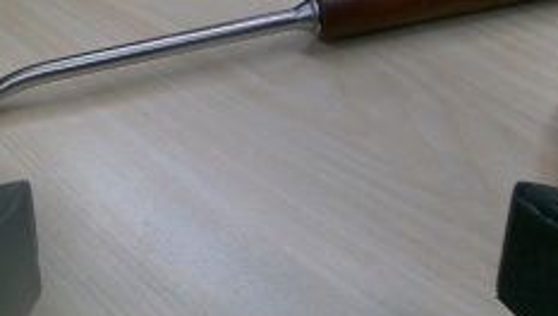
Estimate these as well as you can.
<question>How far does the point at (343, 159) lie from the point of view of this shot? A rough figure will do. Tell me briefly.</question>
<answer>15 centimeters, roughly.</answer>
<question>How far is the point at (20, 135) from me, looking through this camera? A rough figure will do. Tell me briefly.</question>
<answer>About 16 centimeters from the camera.</answer>
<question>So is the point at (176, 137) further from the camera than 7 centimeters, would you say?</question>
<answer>yes</answer>
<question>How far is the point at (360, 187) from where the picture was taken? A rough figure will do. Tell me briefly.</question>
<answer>About 15 centimeters.</answer>
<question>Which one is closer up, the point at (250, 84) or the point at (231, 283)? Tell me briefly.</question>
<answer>The point at (231, 283), by the look of it.</answer>
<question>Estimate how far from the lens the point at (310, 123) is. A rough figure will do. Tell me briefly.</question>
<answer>16 centimeters.</answer>
